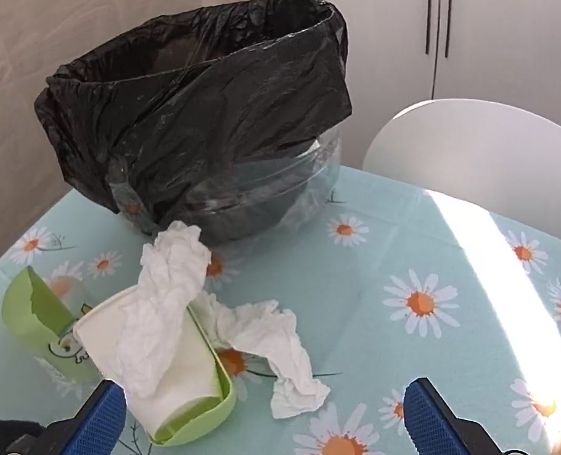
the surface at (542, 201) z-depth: 36 cm.
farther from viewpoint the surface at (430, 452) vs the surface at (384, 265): The surface at (384, 265).
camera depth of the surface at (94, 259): 36 cm.
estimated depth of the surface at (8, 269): 36 cm.
